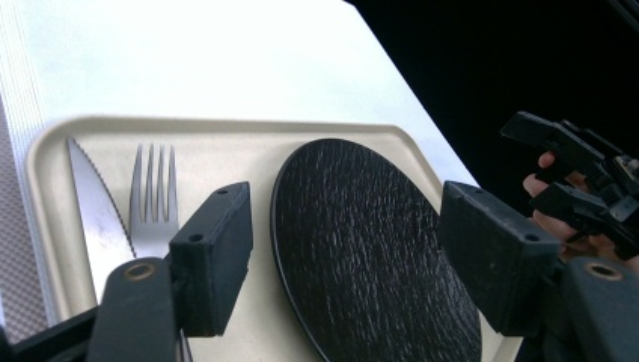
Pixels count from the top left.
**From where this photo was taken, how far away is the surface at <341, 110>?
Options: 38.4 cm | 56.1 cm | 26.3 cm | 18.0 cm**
38.4 cm

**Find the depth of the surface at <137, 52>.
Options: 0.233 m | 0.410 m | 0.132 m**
0.233 m

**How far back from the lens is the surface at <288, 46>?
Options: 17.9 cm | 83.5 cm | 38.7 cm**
38.7 cm

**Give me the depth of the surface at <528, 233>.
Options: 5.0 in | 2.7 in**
2.7 in

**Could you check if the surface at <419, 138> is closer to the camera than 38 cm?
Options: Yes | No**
No

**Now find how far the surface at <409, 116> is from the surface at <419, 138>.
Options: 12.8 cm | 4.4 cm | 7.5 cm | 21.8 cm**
4.4 cm

